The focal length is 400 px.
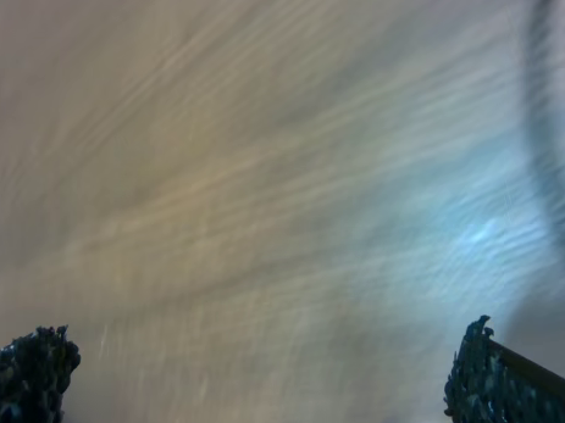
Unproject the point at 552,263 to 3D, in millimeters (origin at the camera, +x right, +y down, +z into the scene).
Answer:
(111, 22, 166)

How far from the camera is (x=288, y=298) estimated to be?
0.221 metres

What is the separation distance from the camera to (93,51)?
0.365 meters

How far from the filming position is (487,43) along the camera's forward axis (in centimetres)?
19.3

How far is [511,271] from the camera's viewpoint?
17.3 centimetres

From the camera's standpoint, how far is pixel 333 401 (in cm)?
19.9

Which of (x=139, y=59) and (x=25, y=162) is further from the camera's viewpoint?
(x=25, y=162)

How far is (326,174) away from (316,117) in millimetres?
36

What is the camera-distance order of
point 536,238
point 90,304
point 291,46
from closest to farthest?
1. point 536,238
2. point 291,46
3. point 90,304

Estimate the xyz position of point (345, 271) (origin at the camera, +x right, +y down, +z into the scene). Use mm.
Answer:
(33, 31, 207)

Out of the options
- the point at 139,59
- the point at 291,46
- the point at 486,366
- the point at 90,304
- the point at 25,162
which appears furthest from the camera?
the point at 25,162

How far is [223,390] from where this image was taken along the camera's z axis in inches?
9.05

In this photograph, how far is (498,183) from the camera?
0.181 m

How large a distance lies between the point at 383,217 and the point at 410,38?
0.098 meters

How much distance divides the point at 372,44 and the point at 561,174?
116mm

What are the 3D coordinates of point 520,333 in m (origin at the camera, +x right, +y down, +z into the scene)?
(0.098, 0.050, 0.167)

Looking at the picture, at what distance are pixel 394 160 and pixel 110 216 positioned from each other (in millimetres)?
222

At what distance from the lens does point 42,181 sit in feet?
1.210

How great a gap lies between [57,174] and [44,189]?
23 mm

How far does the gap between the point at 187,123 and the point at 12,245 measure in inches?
9.23

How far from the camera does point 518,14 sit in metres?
0.189

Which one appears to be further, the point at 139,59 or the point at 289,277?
the point at 139,59

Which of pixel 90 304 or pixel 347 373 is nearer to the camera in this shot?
pixel 347 373
